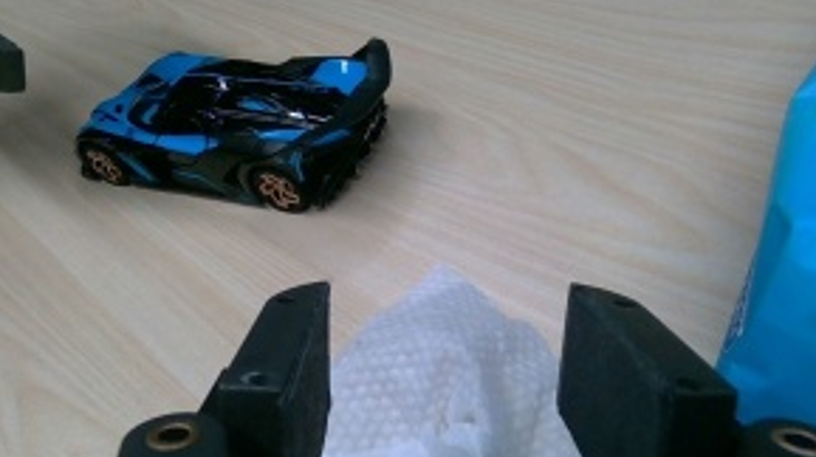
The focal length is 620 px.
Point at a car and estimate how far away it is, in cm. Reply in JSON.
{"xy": [238, 131], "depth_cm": 22.9}
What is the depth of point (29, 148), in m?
0.30
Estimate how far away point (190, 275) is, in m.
0.22
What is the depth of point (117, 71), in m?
0.34
